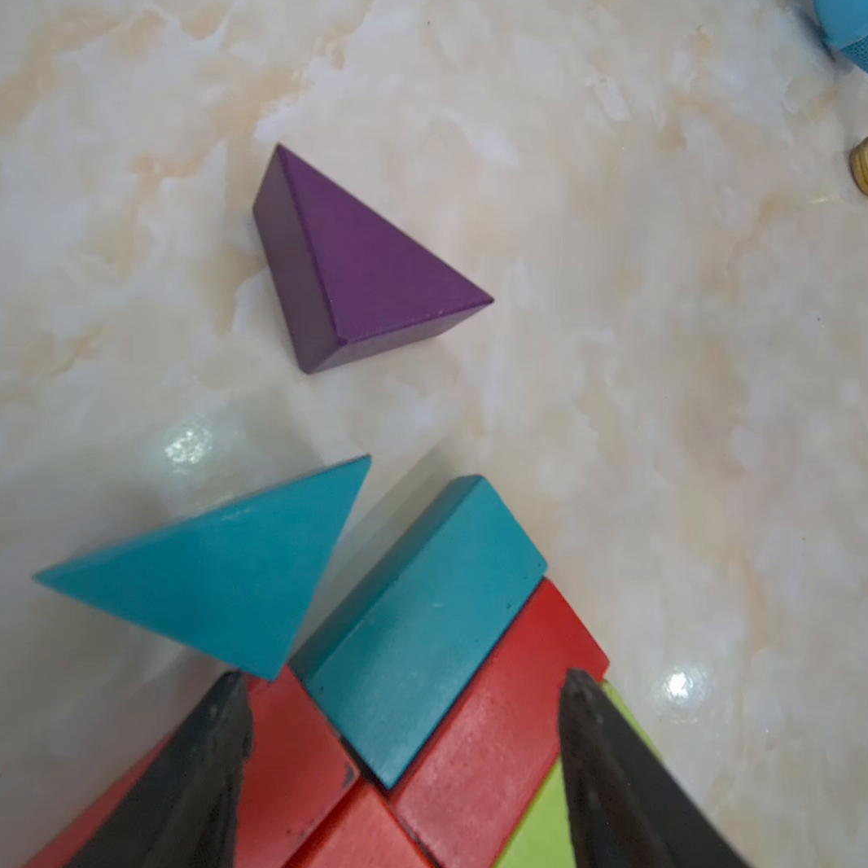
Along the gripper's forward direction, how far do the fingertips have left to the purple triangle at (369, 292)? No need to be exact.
About 0.05m along the axis.
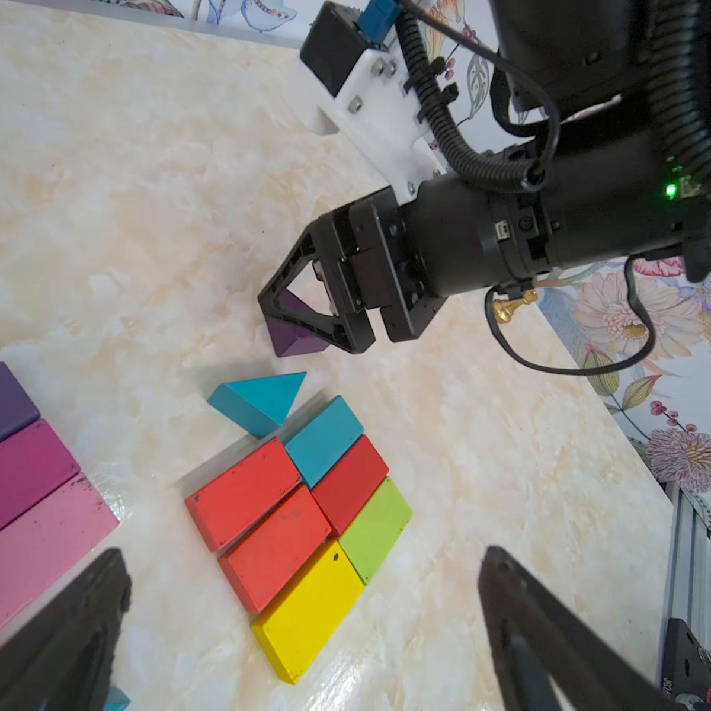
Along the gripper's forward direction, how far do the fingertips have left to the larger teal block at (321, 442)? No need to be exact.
About 0.14m along the axis.
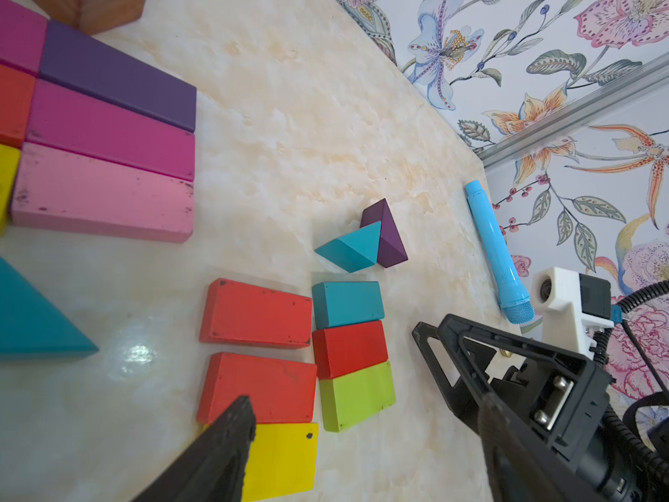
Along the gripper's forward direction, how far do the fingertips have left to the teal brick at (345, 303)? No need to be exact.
About 0.11m along the axis.
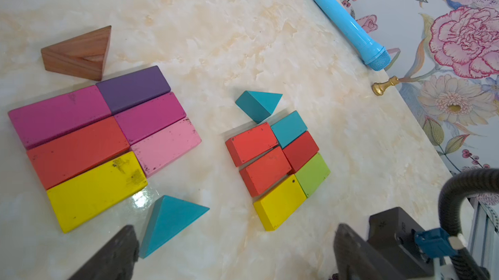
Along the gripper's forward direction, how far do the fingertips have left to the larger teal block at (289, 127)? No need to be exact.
About 0.20m along the axis.
